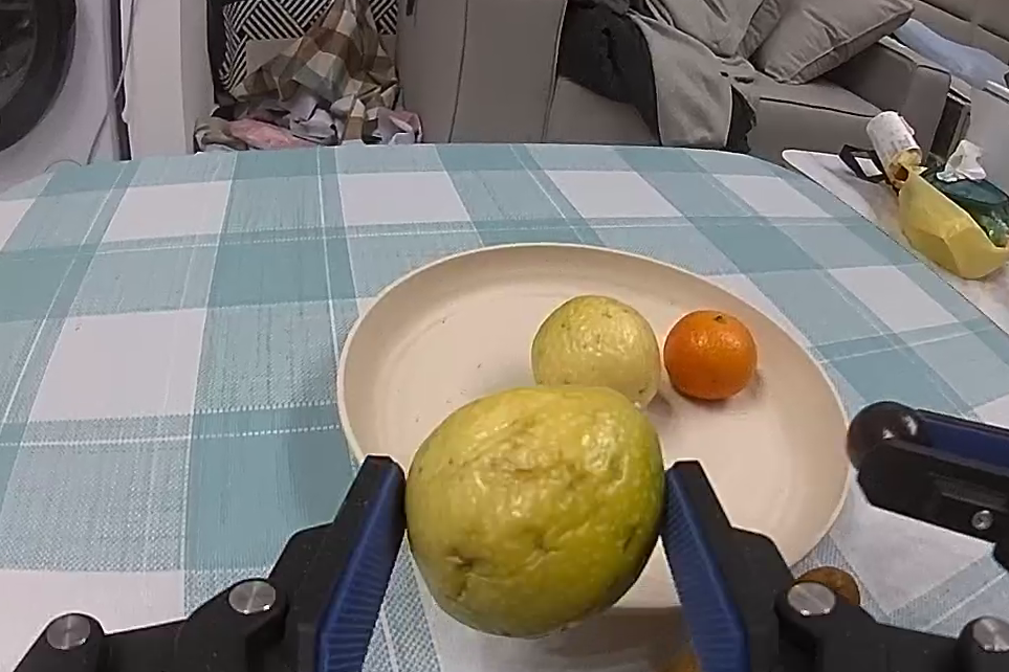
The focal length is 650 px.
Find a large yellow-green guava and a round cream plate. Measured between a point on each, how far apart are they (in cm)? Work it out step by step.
Large yellow-green guava: pixel (534, 511), depth ~ 9.8 cm
Round cream plate: pixel (445, 362), depth ~ 26.3 cm
Difference across the image ~ 3.6 cm
Depth difference = 26.3 - 9.8 = 16.5 cm
Total distance = sqrt(difference across the image**2 + depth difference**2) = sqrt(3.6**2 + 16.5**2) = 16.9 cm
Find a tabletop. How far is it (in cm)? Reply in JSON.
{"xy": [58, 383], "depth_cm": 21.7}
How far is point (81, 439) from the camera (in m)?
0.198
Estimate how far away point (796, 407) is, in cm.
25.5
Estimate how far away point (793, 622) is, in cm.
7.2
